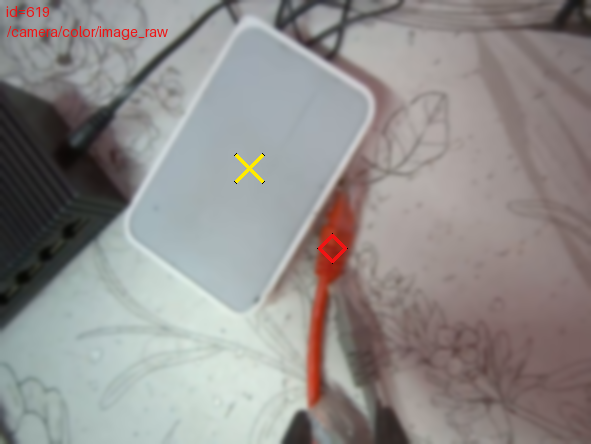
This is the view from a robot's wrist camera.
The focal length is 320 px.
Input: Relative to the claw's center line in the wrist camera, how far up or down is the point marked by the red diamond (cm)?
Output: Up by 2 centimetres
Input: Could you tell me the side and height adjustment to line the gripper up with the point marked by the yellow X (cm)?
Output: Left by 4 centimetres and up by 5 centimetres
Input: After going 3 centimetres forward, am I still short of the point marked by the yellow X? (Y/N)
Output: Y
